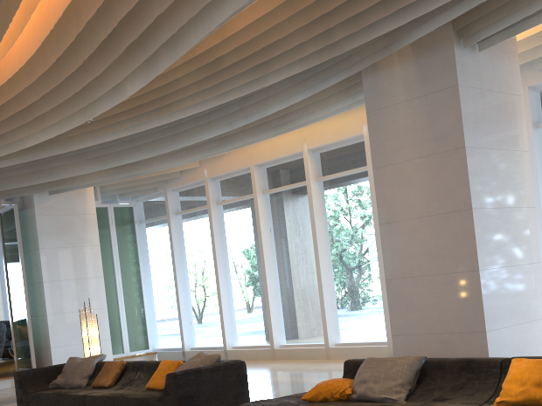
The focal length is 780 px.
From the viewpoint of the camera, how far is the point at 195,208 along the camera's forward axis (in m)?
15.6

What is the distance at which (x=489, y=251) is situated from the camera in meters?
7.78

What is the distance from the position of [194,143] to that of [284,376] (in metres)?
4.00

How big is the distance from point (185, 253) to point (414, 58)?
8.77 m

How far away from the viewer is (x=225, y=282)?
14.9m

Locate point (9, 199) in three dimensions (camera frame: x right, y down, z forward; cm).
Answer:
(-508, -4, 1563)

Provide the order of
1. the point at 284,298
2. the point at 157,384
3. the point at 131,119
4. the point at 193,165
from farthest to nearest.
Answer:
the point at 193,165 → the point at 284,298 → the point at 131,119 → the point at 157,384

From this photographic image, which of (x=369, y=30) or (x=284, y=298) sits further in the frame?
(x=284, y=298)

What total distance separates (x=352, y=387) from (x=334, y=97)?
4.77 metres

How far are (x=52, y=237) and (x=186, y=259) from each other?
262 cm

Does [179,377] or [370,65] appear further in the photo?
[370,65]

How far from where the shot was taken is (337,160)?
12.7 metres

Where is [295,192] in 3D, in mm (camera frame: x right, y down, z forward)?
(436, -176, 13500)

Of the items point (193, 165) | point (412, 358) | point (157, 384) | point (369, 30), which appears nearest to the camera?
point (412, 358)

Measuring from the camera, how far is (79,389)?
972 cm

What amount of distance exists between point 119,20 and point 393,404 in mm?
4004

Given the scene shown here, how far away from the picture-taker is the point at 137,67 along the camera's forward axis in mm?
8293

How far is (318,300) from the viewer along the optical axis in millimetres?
13104

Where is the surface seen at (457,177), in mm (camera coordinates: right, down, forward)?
(1894, -260, 7816)

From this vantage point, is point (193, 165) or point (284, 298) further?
point (193, 165)

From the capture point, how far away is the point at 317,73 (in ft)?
29.6

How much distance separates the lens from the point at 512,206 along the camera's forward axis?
323 inches

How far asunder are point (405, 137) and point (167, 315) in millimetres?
9476
